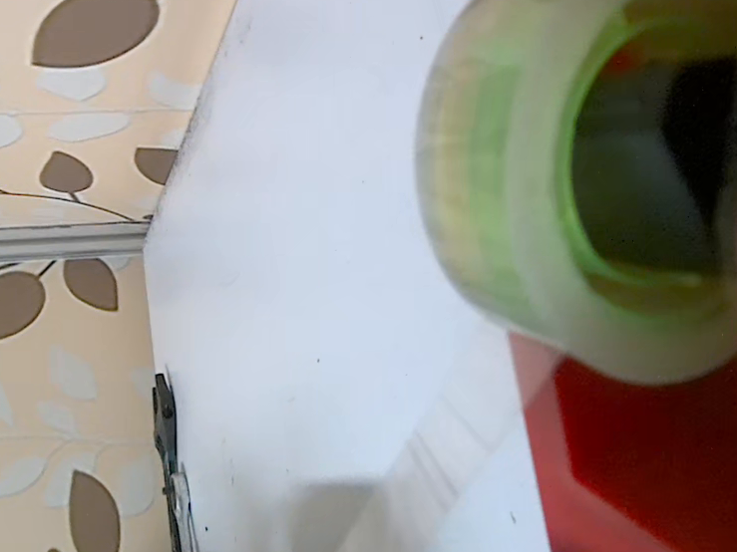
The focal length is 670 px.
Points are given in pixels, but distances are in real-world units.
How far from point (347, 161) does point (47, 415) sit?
67.5 centimetres

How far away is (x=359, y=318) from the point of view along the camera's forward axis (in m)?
0.29

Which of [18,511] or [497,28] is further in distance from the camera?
[18,511]

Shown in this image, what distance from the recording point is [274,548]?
414 mm

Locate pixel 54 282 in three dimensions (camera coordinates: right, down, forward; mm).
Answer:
(-410, 7, 835)

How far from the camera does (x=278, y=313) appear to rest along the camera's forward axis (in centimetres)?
37.5

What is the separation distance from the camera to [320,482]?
1.105 feet

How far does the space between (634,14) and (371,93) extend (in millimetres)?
199

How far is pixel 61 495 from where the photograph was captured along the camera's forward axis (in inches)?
30.85

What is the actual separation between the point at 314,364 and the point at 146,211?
1.883 ft

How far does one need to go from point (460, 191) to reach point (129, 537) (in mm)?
851

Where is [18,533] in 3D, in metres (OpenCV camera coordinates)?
(-0.413, 0.283, 0.755)

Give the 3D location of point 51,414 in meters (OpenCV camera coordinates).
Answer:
(-0.395, 0.160, 0.799)

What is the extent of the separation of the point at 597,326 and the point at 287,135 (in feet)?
0.95

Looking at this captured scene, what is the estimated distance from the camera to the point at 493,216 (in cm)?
7.1

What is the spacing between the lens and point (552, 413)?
0.10m

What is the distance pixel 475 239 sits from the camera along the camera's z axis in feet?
0.25

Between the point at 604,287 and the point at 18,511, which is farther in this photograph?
the point at 18,511

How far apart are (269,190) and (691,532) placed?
0.31m

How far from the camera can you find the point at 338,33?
28.4cm
